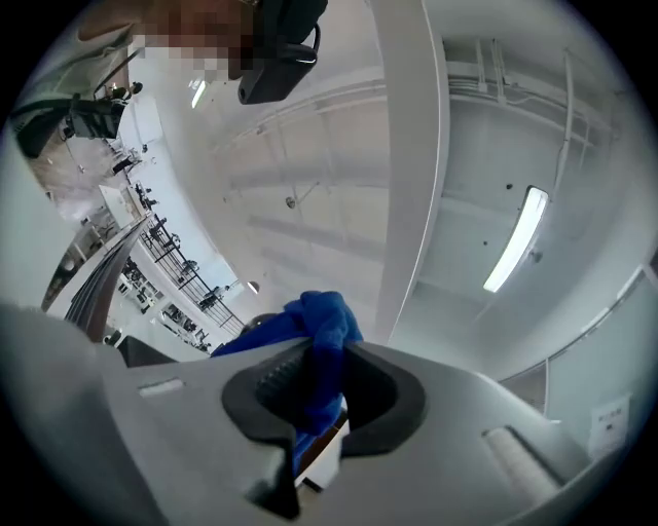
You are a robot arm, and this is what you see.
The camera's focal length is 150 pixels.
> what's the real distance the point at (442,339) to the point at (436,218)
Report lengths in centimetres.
About 204.3 cm, straight-line.
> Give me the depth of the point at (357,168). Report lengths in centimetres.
About 211.8 cm.
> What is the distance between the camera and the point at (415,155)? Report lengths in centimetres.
54.2 cm from the camera.
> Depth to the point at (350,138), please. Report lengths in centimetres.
Approximately 186.5 cm.
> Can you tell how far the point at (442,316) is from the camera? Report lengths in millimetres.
About 2478 mm.
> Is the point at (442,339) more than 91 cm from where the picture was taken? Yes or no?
yes
